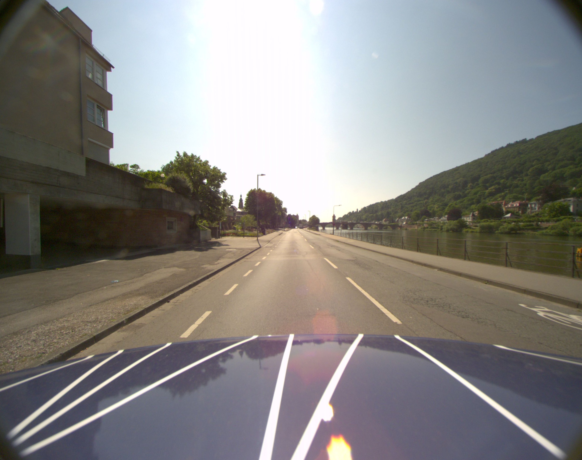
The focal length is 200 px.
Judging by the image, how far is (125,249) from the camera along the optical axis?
1257 cm

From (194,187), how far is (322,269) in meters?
15.2

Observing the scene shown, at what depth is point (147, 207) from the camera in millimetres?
12229

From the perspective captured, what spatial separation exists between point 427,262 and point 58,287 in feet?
46.8

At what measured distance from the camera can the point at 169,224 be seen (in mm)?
15667

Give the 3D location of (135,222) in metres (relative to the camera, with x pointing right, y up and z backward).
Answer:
(-9.91, 0.65, -12.94)

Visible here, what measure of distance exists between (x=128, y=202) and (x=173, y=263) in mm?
4845

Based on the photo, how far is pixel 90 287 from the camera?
5.64 meters

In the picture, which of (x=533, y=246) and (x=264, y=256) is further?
(x=264, y=256)

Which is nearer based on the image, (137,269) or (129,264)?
(137,269)

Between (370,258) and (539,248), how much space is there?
652cm

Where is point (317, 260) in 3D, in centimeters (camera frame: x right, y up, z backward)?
(134, -148, -1081)

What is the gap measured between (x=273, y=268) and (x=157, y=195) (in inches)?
350

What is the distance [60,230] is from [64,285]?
9.61 m

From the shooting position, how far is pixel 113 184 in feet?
33.5

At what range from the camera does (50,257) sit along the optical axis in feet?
30.7

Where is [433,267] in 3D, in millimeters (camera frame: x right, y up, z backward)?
(6417, -1587, -9246)

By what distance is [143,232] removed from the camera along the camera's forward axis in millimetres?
13302

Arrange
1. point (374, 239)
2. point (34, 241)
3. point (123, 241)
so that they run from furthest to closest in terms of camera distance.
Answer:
point (374, 239) > point (123, 241) > point (34, 241)

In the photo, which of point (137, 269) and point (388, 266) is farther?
point (388, 266)

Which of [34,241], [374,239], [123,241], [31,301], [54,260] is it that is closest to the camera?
[31,301]

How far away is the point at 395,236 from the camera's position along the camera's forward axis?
17.7m

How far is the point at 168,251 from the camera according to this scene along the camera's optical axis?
13.2m
